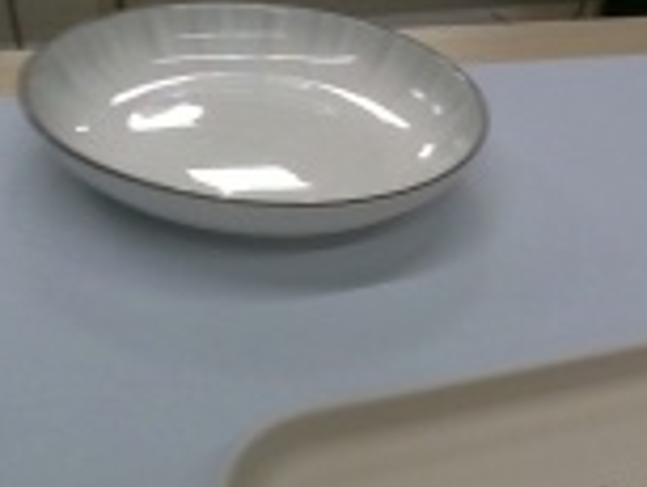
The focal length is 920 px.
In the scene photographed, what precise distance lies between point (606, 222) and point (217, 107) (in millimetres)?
170

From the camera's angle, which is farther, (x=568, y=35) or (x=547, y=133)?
(x=568, y=35)

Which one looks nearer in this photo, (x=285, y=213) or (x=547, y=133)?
(x=285, y=213)

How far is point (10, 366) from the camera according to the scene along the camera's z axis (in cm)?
26.5

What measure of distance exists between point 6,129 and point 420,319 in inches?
7.60

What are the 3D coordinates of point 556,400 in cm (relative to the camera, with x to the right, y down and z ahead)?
(6.9, 4.7, 27.1)

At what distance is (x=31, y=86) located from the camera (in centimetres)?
35.5

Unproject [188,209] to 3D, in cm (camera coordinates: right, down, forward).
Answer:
(-4.6, -1.1, 31.0)

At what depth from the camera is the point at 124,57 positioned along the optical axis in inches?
16.10

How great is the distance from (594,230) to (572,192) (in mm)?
28

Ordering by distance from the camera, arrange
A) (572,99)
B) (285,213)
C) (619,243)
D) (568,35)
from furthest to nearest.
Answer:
(568,35) → (572,99) → (619,243) → (285,213)

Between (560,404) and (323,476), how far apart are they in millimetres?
78

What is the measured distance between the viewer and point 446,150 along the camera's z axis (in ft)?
1.191

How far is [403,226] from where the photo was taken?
13.85 inches

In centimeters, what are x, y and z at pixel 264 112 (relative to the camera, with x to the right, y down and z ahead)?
(-2.6, -5.6, 40.6)

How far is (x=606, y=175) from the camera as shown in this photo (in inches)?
15.85

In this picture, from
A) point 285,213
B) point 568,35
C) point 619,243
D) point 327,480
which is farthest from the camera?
point 568,35

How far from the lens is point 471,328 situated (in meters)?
0.304

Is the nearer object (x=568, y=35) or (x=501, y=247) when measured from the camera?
(x=501, y=247)

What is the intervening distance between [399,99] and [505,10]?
4.879 feet

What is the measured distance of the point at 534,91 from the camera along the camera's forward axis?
18.36 inches

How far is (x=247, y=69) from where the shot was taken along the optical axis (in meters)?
0.431

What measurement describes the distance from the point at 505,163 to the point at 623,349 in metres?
0.138
